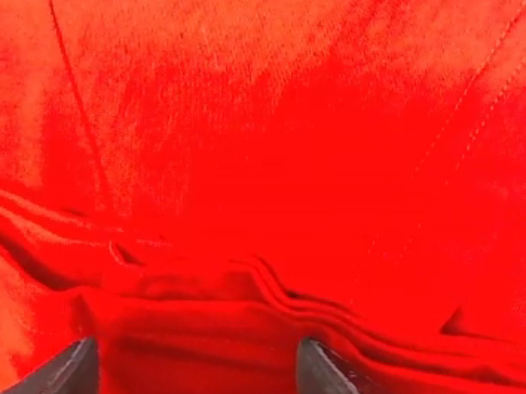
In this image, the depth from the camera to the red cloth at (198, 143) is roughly 14.1 cm.
